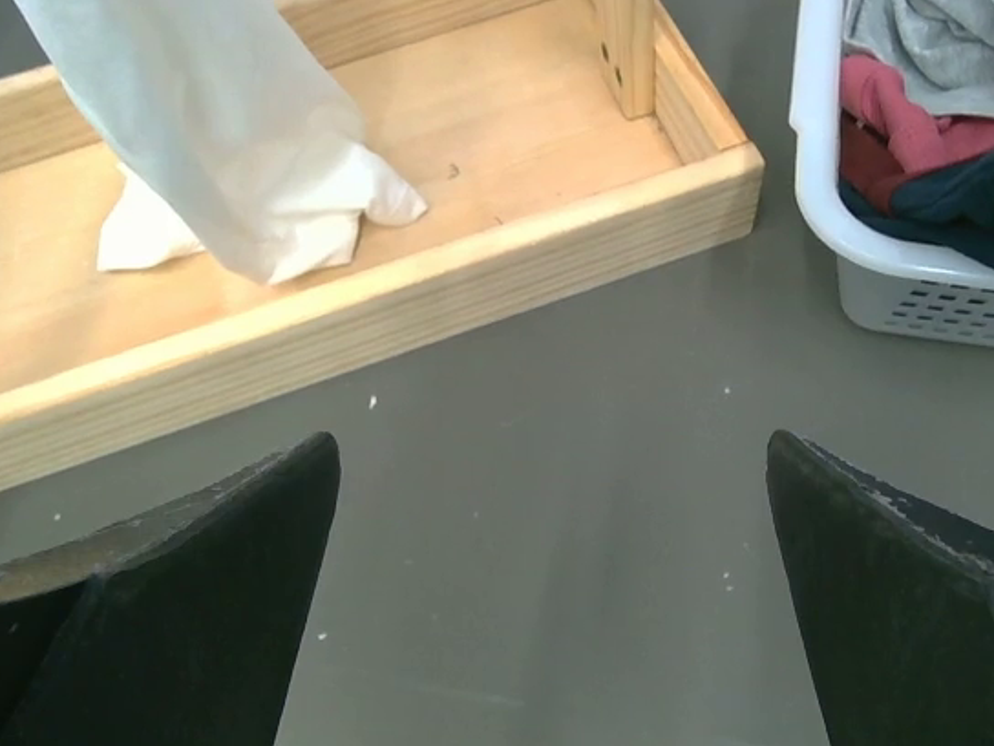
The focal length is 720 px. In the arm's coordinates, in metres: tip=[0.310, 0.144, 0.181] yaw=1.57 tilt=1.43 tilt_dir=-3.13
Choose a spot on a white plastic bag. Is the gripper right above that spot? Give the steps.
White plastic bag: at (223, 116)
Going straight down, the gripper lands at: (603, 612)
Gap right in the picture ≈ -0.151 m
Gap up in the picture ≈ 0.187 m
Picture right, in the arm's axes = (cos(yaw), sin(yaw)) = (cos(1.57), sin(1.57)) = (0.001, 1.000)
Picture up, in the arm's axes = (-sin(yaw), cos(yaw)) = (-1.000, 0.001)
Move = gap right × picture right + gap up × picture up = -0.151 × (0.001, 1.000) + 0.187 × (-1.000, 0.001) = (-0.187, -0.151) m
Goal = tip + move = (0.310, 0.144) + (-0.187, -0.151) = (0.123, -0.007) m
Distance to move = √((-0.187)² + (-0.151)²) = 0.240 m
Lined up (within 0.02 m)? 0.240 ≥ 0.02, so no
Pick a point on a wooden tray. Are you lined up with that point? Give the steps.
Wooden tray: at (519, 70)
Going straight down, the gripper lands at: (603, 612)
Gap right in the picture ≈ -0.040 m
Gap up in the picture ≈ 0.314 m
Picture right, in the arm's axes = (cos(yaw), sin(yaw)) = (cos(1.57), sin(1.57)) = (0.001, 1.000)
Picture up, in the arm's axes = (-sin(yaw), cos(yaw)) = (-1.000, 0.001)
Move = gap right × picture right + gap up × picture up = -0.040 × (0.001, 1.000) + 0.314 × (-1.000, 0.001) = (-0.314, -0.040) m
Goal = tip + move = (0.310, 0.144) + (-0.314, -0.040) = (-0.004, 0.104) m
Distance to move = √((-0.314)² + (-0.040)²) = 0.317 m
Lined up (within 0.02 m)? 0.317 ≥ 0.02, so no
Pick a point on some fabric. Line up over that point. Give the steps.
Fabric: at (925, 143)
Going straight down, the gripper lands at: (603, 612)
Gap right in the picture ≈ 0.128 m
Gap up in the picture ≈ 0.136 m
Picture right, in the arm's axes = (cos(yaw), sin(yaw)) = (cos(1.57), sin(1.57)) = (0.001, 1.000)
Picture up, in the arm's axes = (-sin(yaw), cos(yaw)) = (-1.000, 0.001)
Move = gap right × picture right + gap up × picture up = 0.128 × (0.001, 1.000) + 0.136 × (-1.000, 0.001) = (-0.136, 0.128) m
Goal = tip + move = (0.310, 0.144) + (-0.136, 0.128) = (0.174, 0.272) m
Distance to move = √((-0.136)² + 0.128²) = 0.187 m
Lined up before moving (within 0.02 m)? 0.187 ≥ 0.02, so no
